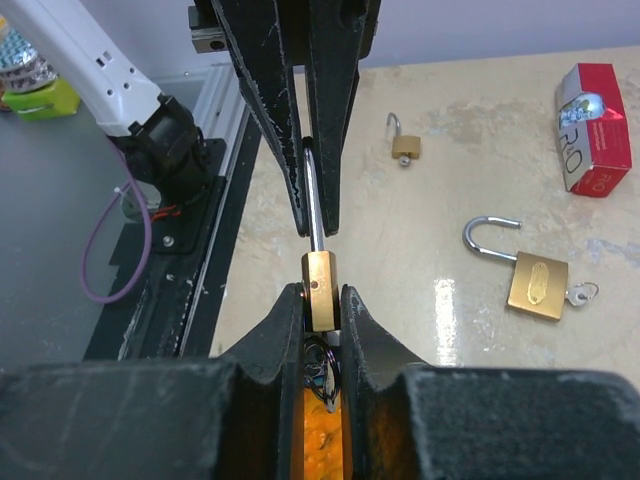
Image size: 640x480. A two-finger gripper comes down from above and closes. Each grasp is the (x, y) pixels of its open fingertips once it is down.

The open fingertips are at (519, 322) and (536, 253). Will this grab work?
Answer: Yes

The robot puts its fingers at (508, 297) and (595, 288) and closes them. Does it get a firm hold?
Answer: No

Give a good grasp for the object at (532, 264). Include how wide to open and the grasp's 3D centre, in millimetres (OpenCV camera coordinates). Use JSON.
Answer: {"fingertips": [[544, 331], [557, 257]], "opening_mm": 87, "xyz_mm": [231, 48, 403]}

